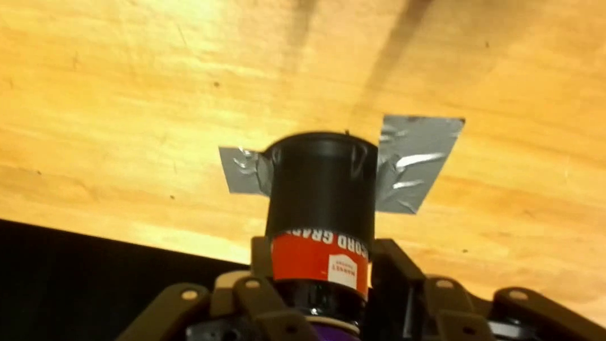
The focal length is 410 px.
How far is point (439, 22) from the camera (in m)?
0.202
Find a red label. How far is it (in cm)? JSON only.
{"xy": [314, 253], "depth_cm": 26.2}
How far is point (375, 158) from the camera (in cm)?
29.8
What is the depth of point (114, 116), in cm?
30.9
